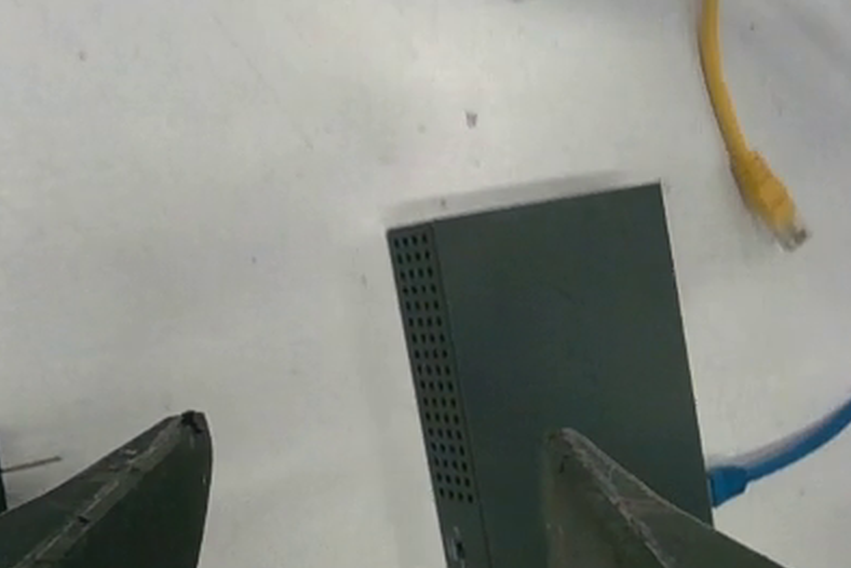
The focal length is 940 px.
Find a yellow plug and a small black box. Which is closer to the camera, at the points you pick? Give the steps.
Yellow plug: pixel (761, 188), depth ≈ 37.6 cm
Small black box: pixel (532, 281), depth ≈ 29.3 cm
Comparison: 29.3 < 37.6
Answer: small black box
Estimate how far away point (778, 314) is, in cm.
39.8
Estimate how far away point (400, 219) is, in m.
0.298
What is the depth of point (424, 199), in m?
0.303
